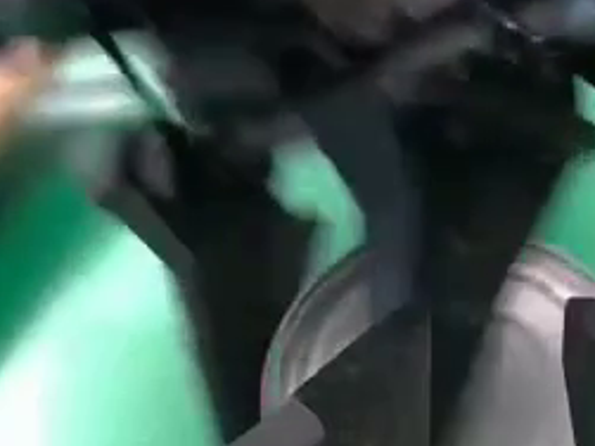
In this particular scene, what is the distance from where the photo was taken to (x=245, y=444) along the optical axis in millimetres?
68

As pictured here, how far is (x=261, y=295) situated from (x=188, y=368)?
0.229 ft

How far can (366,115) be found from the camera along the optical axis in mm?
136

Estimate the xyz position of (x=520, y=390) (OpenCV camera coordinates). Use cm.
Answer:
(4.9, 3.6, 16.2)

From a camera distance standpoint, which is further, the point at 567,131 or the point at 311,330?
the point at 311,330

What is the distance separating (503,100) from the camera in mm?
131

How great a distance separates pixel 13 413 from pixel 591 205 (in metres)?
0.209

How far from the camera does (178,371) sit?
266 mm

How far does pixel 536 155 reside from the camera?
0.486 ft

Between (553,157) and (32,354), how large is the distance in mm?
220

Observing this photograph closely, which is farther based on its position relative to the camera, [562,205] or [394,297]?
[562,205]

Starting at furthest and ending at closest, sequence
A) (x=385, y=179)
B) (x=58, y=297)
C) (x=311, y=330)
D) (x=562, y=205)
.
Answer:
(x=58, y=297) > (x=562, y=205) > (x=311, y=330) > (x=385, y=179)

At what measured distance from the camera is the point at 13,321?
32.2cm

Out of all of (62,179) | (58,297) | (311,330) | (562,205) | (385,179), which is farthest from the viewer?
(62,179)

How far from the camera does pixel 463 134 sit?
0.141 m

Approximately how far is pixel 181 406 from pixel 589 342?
0.612 ft

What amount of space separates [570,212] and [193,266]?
0.419 feet

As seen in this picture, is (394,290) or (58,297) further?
(58,297)

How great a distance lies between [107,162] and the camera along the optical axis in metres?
0.216

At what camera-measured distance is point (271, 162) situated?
223 mm

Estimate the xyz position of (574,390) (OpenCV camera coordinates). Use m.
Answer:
(0.036, 0.022, 0.095)

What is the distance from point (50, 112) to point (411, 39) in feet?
1.171

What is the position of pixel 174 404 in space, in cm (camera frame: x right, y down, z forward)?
(-3.8, 5.8, 25.6)
